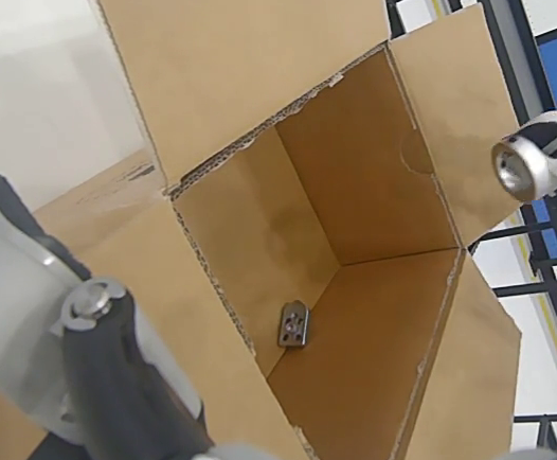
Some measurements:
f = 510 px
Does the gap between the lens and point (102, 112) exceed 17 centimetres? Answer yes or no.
yes
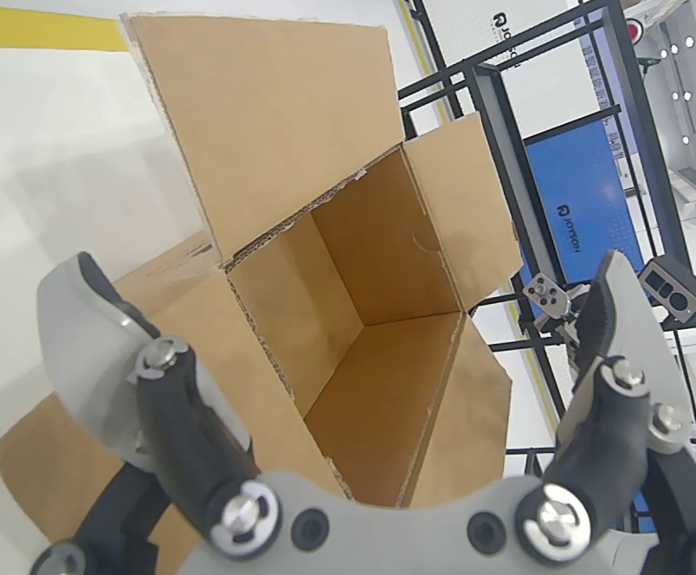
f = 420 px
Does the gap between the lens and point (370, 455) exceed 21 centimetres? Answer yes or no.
yes
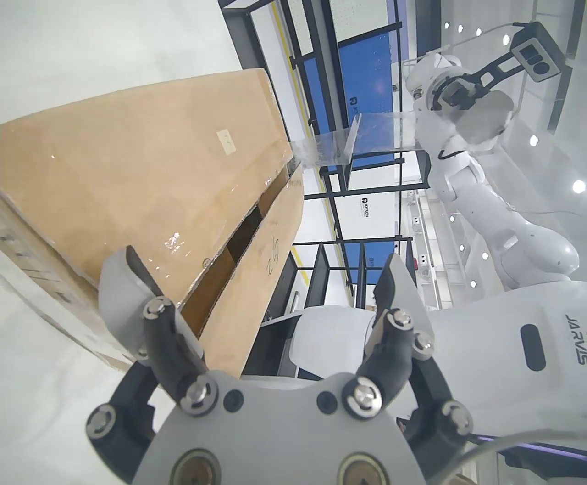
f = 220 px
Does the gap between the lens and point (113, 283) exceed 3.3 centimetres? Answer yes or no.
yes
